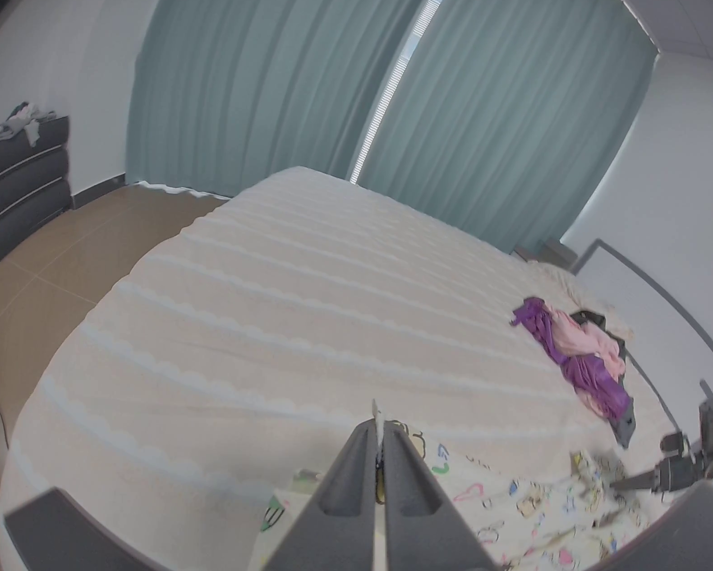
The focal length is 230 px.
In camera coordinates, the point at (462, 302) has a depth of 19.2 inches.
Compared with the point at (237, 360), the point at (471, 199) is farther from the lens by 49.3 inches.
The point at (316, 275) has a depth from the camera of 15.1 inches.
As the crow flies, the point at (269, 486) to the point at (237, 360) is 4.9 inches.
The estimated depth of the point at (269, 486) from the camera is 5.4 inches.
